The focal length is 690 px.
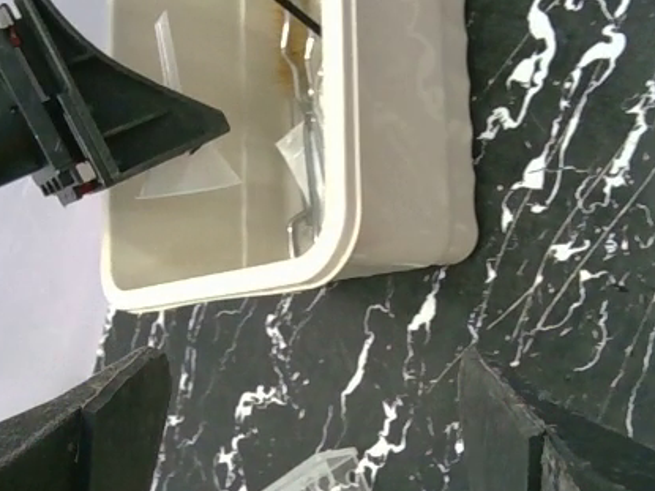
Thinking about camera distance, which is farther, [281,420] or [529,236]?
[281,420]

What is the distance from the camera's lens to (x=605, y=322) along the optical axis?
349mm

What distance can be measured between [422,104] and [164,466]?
42.8 centimetres

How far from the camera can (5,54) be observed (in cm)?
32.5

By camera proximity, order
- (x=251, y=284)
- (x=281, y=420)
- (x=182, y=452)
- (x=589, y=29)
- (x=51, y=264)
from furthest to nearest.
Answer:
1. (x=51, y=264)
2. (x=182, y=452)
3. (x=281, y=420)
4. (x=589, y=29)
5. (x=251, y=284)

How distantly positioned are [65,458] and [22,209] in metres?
0.663

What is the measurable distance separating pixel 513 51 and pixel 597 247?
13.0 centimetres

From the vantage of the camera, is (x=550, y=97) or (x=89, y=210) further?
(x=89, y=210)

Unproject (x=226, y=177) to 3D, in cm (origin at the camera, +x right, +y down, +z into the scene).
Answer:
(-7.3, -4.9, 50.3)

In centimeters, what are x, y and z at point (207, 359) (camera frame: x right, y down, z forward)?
(-10.3, 9.9, 59.1)

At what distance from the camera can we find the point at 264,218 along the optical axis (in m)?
0.529

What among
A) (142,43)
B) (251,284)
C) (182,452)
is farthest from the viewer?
(182,452)

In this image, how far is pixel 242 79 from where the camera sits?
1.713 feet

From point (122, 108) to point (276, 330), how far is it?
0.230 metres

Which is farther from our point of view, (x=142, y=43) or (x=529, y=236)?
(x=142, y=43)

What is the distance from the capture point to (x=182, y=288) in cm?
37.0

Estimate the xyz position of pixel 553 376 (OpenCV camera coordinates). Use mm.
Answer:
(123, 71, 366)

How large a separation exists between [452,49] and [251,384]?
29.7 cm

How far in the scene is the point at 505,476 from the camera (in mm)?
105

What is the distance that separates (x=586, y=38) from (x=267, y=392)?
0.335m

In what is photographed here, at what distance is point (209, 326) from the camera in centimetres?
59.6

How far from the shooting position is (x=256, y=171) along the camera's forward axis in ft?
1.728

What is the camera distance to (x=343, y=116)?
11.72 inches
